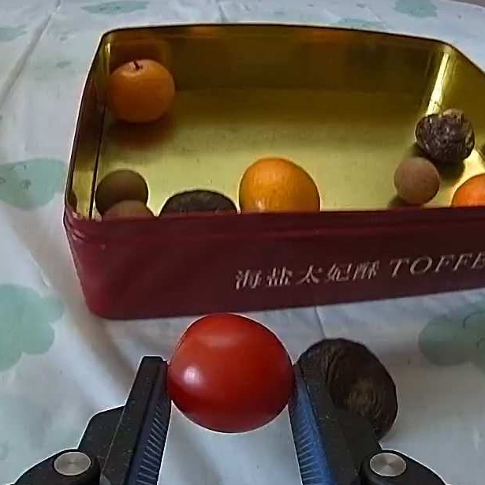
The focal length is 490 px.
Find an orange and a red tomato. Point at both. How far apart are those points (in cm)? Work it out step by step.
Orange: pixel (274, 186), depth ≈ 19.7 cm
Red tomato: pixel (231, 374), depth ≈ 10.5 cm
Difference in the image plane ≈ 5.6 cm
Depth difference = 19.7 - 10.5 = 9.2 cm
Straight-line distance = √(difference in the image plane² + depth difference²) = √(5.6² + 9.2²) = 10.8 cm
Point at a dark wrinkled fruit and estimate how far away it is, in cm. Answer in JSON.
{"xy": [358, 382], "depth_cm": 14.3}
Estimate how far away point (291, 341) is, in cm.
18.2
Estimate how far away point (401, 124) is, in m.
0.301
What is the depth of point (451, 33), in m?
0.455
